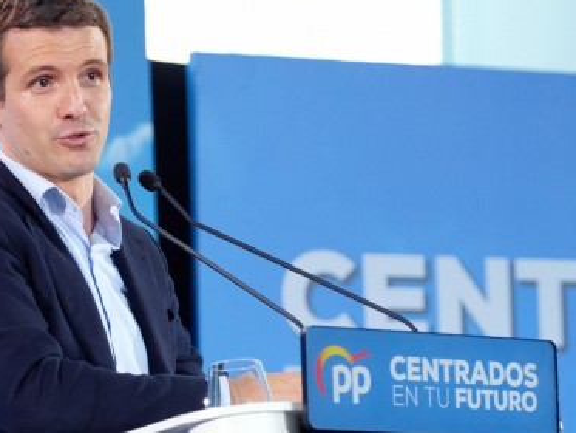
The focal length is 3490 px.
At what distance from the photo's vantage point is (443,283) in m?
8.73

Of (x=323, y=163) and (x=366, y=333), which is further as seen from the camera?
(x=323, y=163)

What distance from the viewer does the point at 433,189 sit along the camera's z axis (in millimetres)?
8811

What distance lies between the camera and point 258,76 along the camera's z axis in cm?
856

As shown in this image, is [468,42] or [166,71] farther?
[468,42]

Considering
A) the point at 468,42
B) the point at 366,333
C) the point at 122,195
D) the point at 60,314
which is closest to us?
the point at 366,333

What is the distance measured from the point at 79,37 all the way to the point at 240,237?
10.1 ft

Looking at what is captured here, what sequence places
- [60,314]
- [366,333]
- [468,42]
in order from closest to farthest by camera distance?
[366,333], [60,314], [468,42]

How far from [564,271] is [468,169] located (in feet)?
1.19

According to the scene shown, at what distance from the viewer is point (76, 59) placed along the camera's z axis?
5264 millimetres

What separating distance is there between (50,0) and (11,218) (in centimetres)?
51

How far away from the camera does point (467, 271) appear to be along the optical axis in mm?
8763

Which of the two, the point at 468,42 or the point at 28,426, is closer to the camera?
the point at 28,426

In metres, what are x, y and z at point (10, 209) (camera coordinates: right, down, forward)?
(-0.40, -0.01, 4.97)

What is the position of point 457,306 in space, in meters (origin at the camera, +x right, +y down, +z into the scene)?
(0.42, 0.23, 8.72)

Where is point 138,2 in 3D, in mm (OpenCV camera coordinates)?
(-362, -517, 8457)

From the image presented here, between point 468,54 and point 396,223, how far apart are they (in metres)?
1.67

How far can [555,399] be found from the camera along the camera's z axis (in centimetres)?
429

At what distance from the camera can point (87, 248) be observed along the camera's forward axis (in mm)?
5263

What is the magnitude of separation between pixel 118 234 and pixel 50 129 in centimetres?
23

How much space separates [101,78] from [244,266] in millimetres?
2987

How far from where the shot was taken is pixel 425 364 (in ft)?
13.5

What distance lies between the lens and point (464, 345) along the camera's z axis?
4155 millimetres
